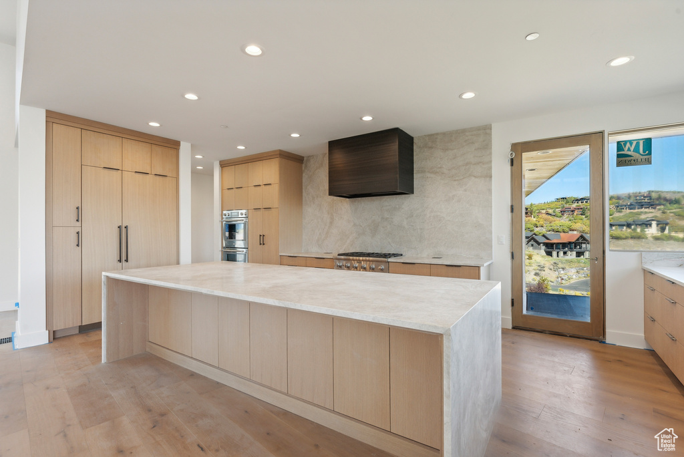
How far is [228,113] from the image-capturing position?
3.39 m

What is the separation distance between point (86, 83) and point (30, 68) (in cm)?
34

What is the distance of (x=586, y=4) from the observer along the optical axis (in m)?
1.73

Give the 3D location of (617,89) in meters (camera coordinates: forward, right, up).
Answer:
(2.84, 2.54, 1.28)

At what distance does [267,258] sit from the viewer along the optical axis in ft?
17.2

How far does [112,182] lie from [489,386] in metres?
4.48

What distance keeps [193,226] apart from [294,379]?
21.1 ft

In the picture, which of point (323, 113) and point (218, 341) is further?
point (323, 113)

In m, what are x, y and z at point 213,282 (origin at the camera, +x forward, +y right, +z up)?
(1.87, -0.78, -0.33)

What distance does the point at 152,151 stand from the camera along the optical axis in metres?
4.22

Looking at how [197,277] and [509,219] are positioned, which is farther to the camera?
[509,219]

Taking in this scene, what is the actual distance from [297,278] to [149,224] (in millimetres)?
3146

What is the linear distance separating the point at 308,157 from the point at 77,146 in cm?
317

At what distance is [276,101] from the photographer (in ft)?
10.1

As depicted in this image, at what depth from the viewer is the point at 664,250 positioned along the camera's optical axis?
2.99 metres

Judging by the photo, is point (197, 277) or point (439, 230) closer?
point (197, 277)

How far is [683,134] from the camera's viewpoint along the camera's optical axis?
2936mm

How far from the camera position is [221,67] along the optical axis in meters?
2.41

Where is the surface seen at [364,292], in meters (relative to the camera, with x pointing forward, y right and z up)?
(1.54, 0.11, -0.32)

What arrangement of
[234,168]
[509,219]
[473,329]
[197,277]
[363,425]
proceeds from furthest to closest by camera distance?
[234,168] > [509,219] > [197,277] > [363,425] > [473,329]

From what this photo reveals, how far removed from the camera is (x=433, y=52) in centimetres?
221

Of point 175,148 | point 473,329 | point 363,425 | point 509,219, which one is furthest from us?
point 175,148

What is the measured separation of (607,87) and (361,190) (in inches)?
105
